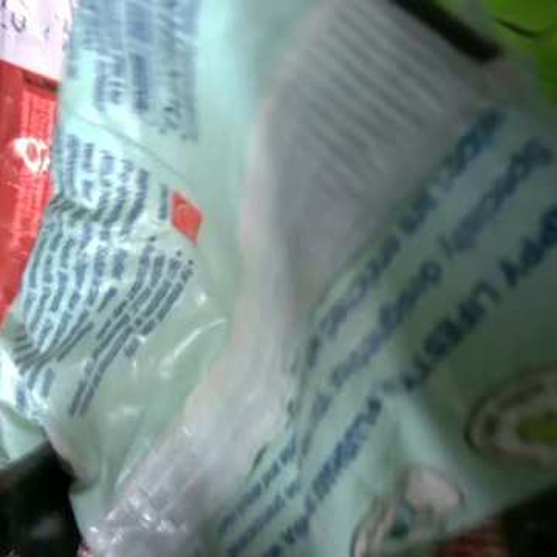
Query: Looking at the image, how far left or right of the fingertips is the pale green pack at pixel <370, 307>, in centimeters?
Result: 1.1 centimetres right
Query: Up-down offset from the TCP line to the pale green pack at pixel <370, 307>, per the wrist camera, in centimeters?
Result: 3.8 centimetres up
